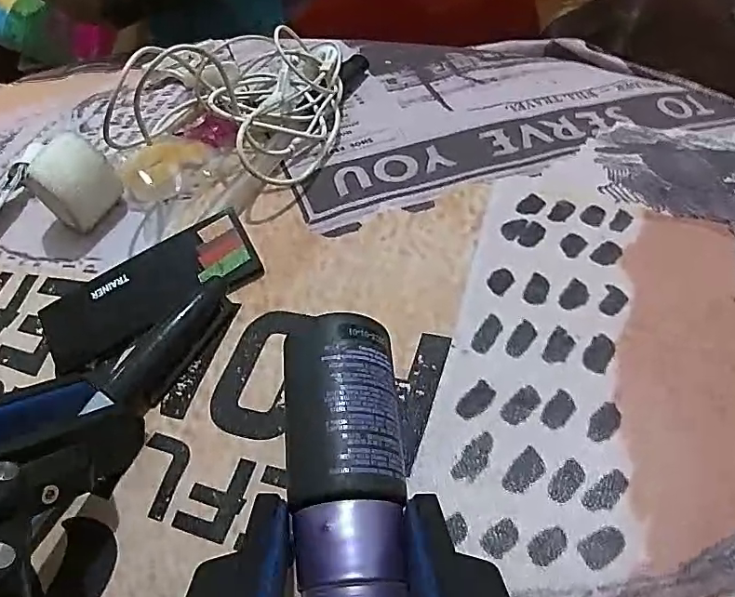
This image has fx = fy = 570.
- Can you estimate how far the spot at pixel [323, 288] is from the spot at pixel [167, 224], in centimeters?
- 7.4 cm
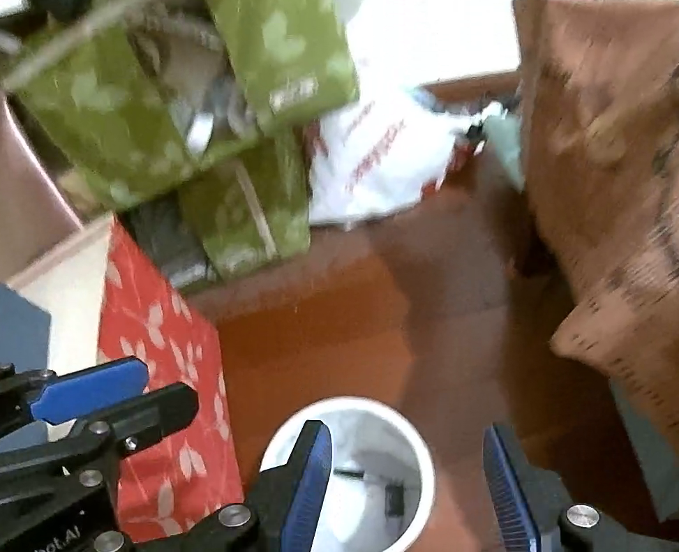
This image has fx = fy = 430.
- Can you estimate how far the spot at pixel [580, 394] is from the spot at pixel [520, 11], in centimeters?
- 52.9 cm
